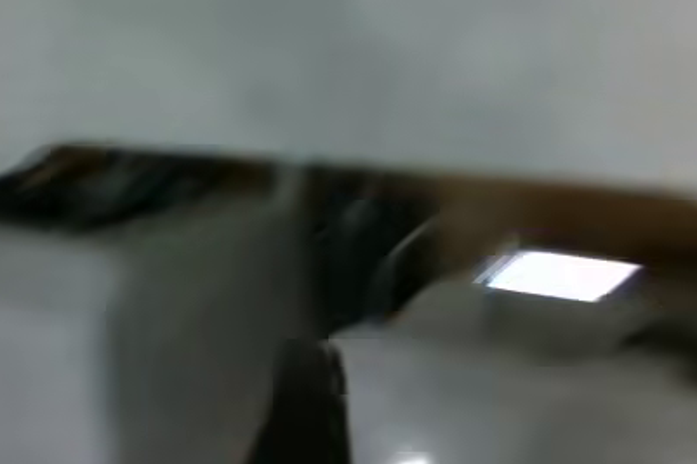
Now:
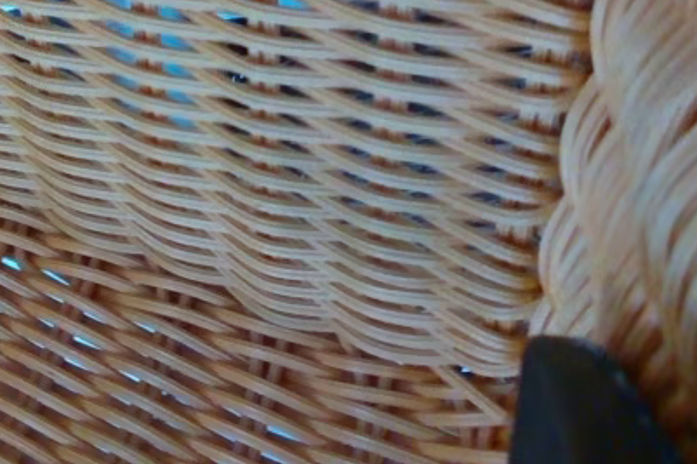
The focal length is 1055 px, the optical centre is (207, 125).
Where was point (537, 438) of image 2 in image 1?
on the gripper
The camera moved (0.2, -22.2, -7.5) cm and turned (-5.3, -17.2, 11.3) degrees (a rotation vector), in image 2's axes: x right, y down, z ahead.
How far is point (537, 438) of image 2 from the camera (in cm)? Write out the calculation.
In image 1: it moves with the camera, so can't triangulate
Depth by eye ≈ 11.1 cm
